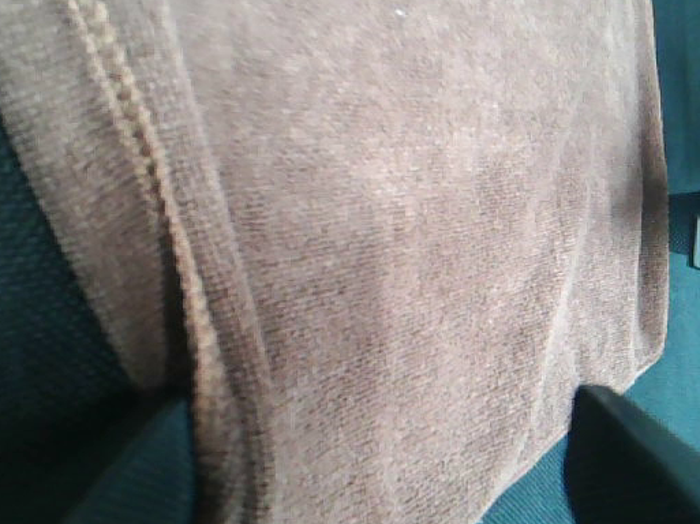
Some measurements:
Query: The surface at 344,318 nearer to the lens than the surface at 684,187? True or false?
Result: true
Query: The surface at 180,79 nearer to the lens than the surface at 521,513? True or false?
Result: true
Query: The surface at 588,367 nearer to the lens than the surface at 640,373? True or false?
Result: true
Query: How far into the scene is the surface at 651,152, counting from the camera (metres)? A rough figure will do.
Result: 0.30 m
